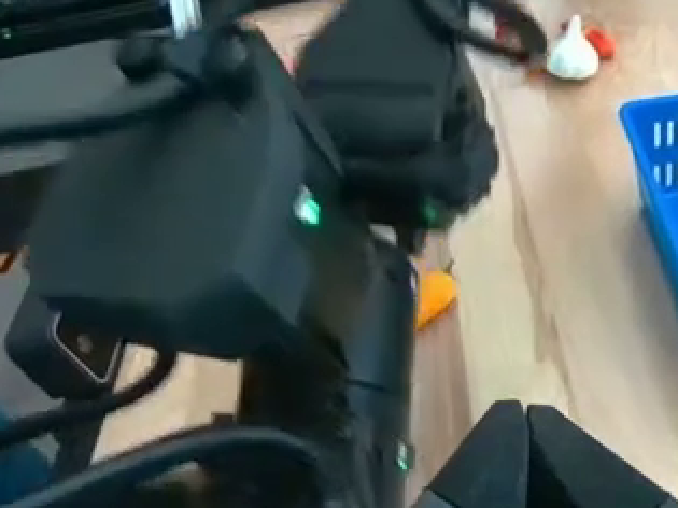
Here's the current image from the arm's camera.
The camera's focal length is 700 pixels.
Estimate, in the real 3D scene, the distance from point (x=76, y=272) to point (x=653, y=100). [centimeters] 30.6 cm
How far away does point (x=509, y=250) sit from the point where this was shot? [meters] 0.381 m
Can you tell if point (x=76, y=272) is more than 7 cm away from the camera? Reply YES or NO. YES
